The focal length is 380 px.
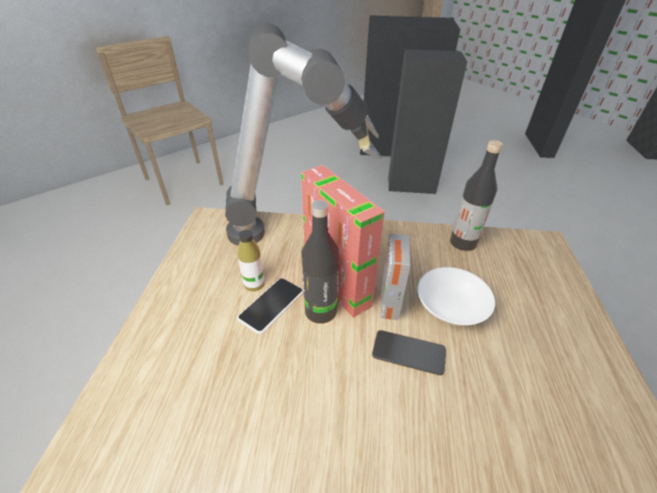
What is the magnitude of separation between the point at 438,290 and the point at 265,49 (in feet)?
2.147

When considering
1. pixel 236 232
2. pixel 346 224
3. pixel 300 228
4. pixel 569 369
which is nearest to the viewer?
pixel 346 224

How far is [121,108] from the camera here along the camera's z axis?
90.71 inches

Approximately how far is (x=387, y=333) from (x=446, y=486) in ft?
0.975

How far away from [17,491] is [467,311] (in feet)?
5.043

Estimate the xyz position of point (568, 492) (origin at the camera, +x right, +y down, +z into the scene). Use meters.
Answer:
(0.387, 0.397, 0.608)

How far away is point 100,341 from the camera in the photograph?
1.665 meters

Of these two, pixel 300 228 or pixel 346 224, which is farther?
pixel 300 228

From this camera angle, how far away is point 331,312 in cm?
83.8

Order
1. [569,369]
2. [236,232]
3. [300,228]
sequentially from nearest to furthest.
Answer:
1. [569,369]
2. [236,232]
3. [300,228]

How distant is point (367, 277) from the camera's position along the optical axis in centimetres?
79.7

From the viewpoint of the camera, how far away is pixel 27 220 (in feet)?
7.545

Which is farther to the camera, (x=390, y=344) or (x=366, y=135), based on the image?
(x=366, y=135)

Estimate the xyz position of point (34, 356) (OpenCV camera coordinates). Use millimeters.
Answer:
(-1253, 468, 1608)

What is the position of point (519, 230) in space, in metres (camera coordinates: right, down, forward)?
(0.560, -0.047, 1.104)

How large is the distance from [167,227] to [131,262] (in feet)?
1.044

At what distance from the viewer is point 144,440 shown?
66.2 centimetres

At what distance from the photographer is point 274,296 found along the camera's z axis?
90.0cm

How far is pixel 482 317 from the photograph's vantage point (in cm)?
83.1

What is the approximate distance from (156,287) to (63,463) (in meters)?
0.398

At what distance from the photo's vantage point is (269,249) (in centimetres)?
103.5

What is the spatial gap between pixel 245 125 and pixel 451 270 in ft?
1.956
